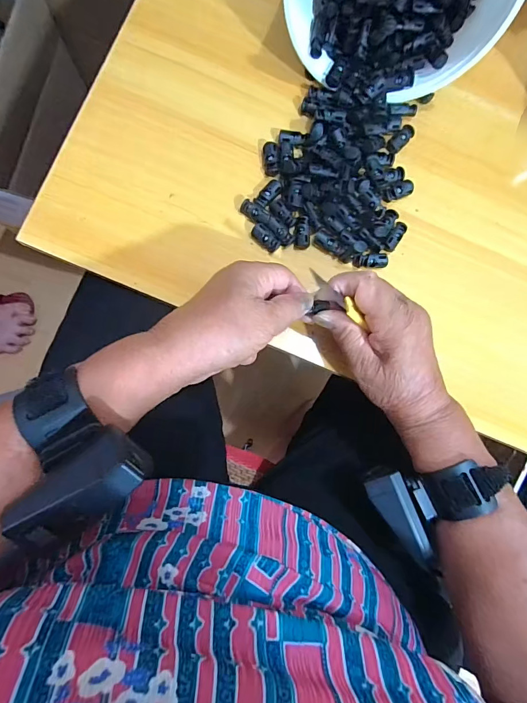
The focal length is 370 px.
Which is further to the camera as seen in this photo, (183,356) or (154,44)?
(154,44)

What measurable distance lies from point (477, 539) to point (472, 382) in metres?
0.147

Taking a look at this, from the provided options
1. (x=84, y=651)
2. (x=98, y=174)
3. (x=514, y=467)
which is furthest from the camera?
(x=514, y=467)

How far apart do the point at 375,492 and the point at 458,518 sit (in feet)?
0.191

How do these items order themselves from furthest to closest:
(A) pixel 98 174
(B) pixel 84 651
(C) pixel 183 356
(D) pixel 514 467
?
(D) pixel 514 467 > (A) pixel 98 174 > (C) pixel 183 356 > (B) pixel 84 651

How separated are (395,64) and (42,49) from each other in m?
0.630

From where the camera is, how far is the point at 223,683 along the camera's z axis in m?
0.152

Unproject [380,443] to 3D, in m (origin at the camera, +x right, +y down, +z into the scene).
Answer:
(0.117, 0.092, 0.374)

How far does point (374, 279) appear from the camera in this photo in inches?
10.62

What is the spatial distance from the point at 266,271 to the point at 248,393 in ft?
1.814

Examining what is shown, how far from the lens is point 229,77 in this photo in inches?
13.72

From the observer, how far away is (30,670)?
140mm

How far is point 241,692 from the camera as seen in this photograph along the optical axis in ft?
0.497

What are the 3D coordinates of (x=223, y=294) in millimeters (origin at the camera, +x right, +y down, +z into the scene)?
(-27, -37, 245)

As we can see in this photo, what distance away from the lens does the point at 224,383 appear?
0.799 m

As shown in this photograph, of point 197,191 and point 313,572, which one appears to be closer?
point 313,572

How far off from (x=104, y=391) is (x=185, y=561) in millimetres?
111

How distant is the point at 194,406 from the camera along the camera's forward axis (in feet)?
1.264

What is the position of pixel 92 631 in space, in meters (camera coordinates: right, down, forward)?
(-0.074, 0.121, 0.161)

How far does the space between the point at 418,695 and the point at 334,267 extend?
289 millimetres

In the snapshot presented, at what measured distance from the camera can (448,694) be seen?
0.572 ft

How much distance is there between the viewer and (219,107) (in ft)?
1.128

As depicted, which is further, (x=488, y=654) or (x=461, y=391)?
(x=461, y=391)
